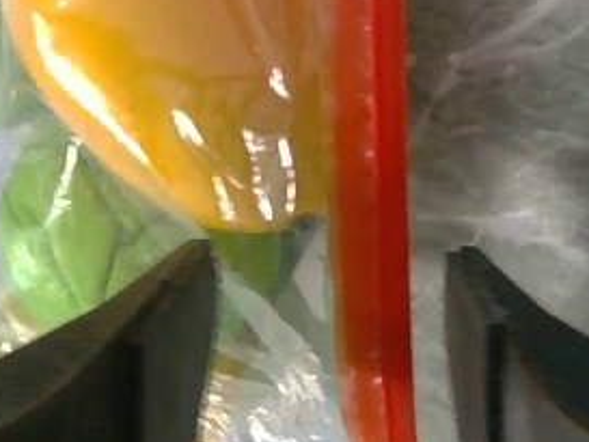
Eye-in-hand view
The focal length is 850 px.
Quick one: depth of point 378,152? Use cm. Reply in plain English. 12.6 cm, roughly.
Looking at this photo, would you say point 238,9 is nearer to the camera than point 423,177? Yes.
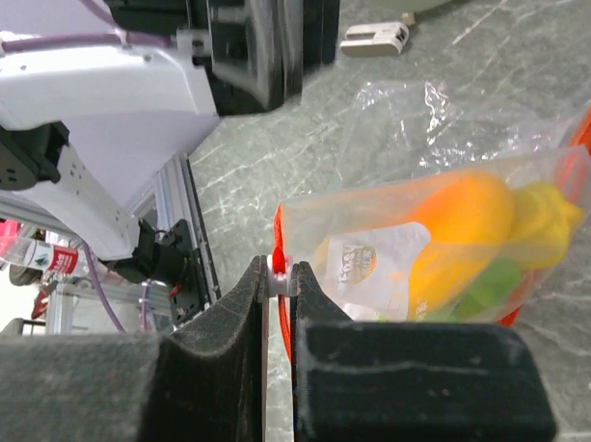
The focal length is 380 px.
Quick one: depth of point 542,64? Use cm. Reply in plain English. 40.4 cm, roughly.
Looking at this photo, would you say point 453,357 is nearer to the camera than point 237,139? Yes.
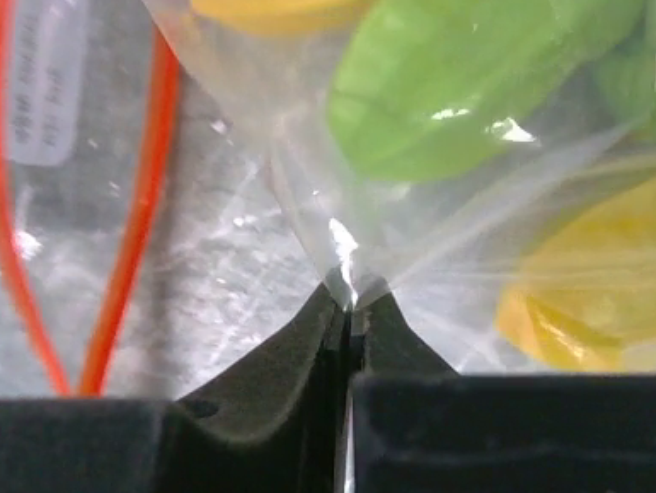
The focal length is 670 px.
Quick one: depth of point 210,224? Use cm. Reply in plain English. 25.5 cm, roughly.
Looking at this photo, would you say point 104,389 is nearer to the camera than point 232,411? No.
